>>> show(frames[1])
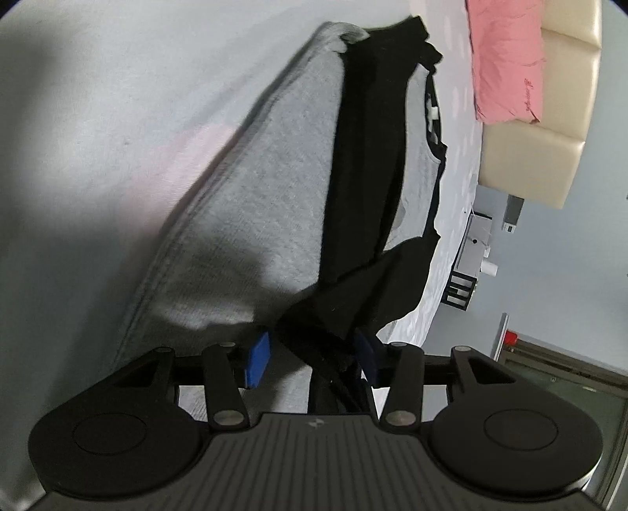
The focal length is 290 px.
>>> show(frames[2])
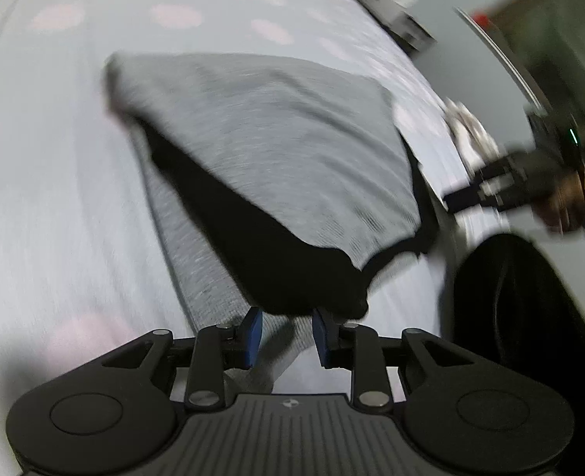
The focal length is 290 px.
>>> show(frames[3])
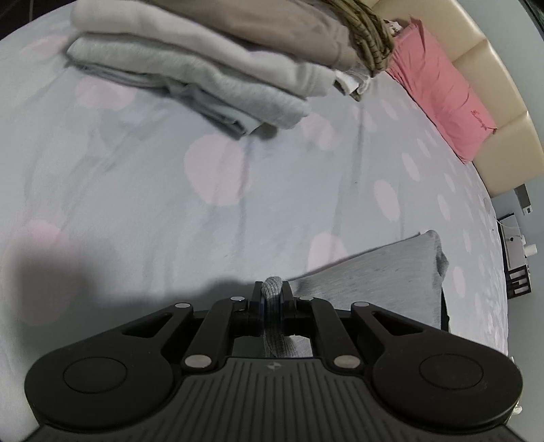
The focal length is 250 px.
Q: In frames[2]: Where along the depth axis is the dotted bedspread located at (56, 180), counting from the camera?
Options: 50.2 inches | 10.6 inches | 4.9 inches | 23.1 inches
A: 4.9 inches
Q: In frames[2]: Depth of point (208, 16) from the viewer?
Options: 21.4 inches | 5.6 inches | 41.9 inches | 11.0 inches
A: 11.0 inches
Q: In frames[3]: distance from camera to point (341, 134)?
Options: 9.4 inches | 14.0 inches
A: 14.0 inches
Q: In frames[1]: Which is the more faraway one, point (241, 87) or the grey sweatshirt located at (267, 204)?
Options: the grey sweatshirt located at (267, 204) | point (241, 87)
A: the grey sweatshirt located at (267, 204)
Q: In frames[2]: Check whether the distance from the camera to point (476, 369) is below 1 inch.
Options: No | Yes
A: No
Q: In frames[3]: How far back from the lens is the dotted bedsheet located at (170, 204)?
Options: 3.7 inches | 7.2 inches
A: 7.2 inches
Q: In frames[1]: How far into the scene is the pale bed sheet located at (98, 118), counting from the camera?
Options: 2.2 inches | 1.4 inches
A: 2.2 inches
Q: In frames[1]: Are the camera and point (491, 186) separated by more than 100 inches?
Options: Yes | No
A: No
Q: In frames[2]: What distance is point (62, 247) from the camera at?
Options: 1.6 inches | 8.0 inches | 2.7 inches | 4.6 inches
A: 4.6 inches
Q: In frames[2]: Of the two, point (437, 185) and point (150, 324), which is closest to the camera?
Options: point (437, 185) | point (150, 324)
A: point (150, 324)
